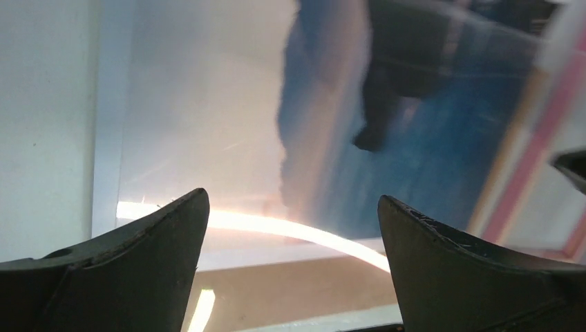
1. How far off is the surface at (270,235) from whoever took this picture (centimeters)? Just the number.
23.8
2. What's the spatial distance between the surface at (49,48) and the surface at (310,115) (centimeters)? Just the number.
15.1
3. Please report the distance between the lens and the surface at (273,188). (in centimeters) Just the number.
22.4
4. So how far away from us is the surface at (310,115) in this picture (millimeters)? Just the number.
217
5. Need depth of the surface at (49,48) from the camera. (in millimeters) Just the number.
142
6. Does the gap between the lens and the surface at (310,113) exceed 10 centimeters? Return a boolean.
true
